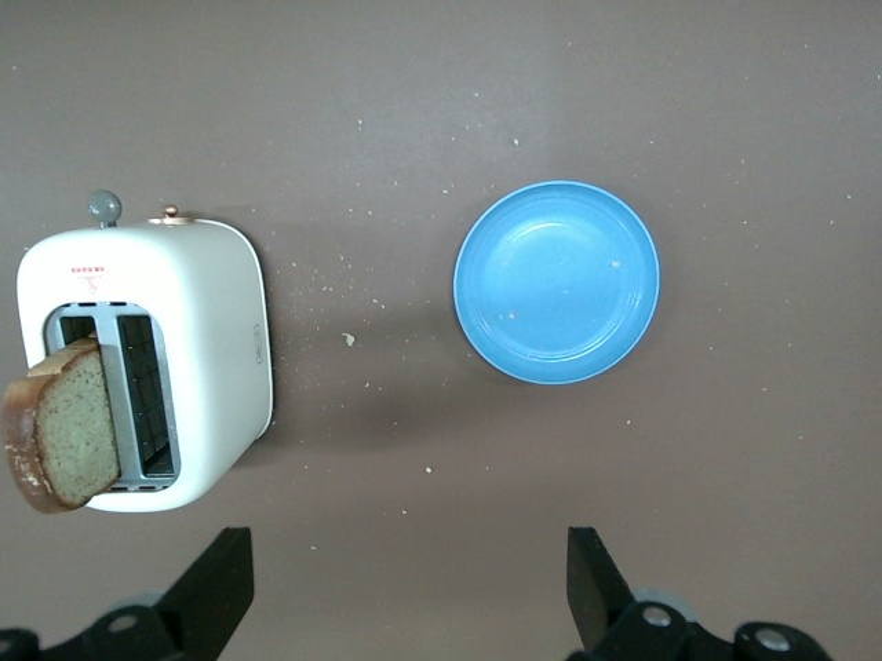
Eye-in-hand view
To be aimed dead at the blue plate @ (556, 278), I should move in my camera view up.
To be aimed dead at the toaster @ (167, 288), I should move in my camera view up.
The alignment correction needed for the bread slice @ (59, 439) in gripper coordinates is 244mm left and 22mm down.
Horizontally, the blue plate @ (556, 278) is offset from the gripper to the right.
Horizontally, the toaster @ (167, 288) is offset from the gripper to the left.
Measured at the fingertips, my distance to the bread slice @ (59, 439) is 305mm.
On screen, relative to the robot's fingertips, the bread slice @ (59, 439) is higher.
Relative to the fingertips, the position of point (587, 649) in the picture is lower.
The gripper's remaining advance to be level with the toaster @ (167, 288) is 221mm.
